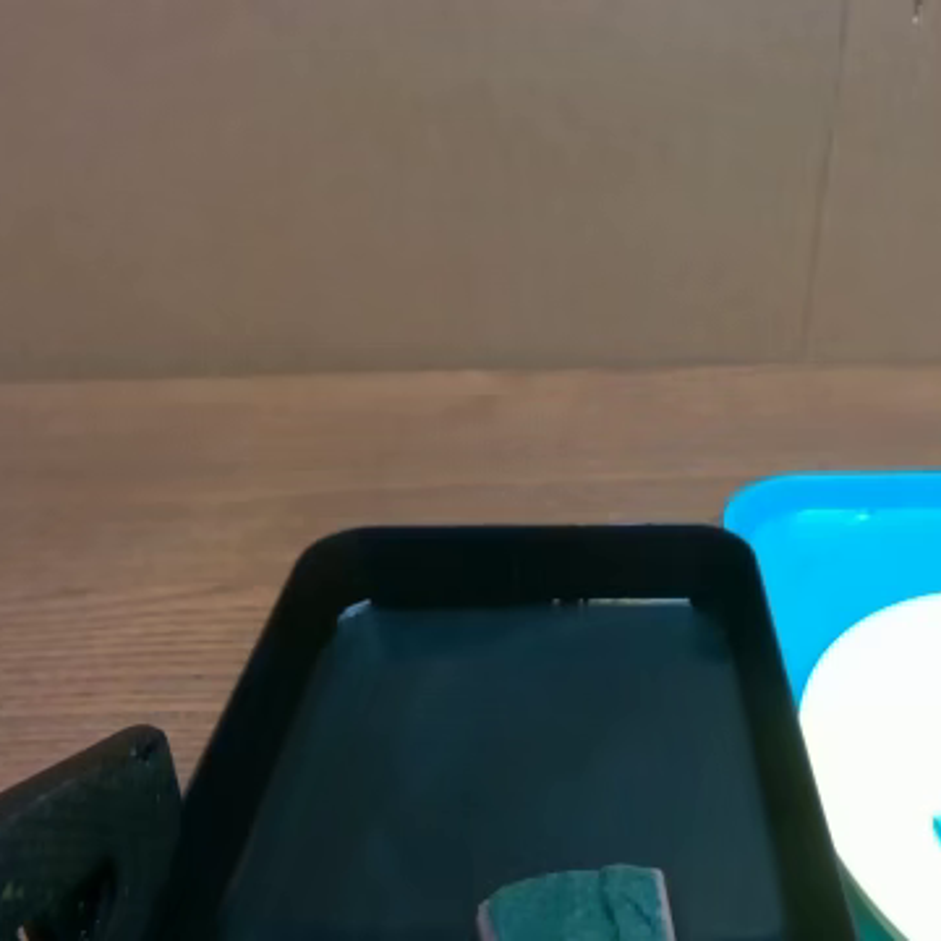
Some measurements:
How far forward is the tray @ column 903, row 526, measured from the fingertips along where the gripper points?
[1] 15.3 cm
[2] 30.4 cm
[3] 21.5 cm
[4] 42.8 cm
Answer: 2
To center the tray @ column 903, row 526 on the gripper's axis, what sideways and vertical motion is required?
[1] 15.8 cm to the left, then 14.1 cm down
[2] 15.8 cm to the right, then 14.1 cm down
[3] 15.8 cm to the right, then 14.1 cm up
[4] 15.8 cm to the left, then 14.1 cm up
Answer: 2
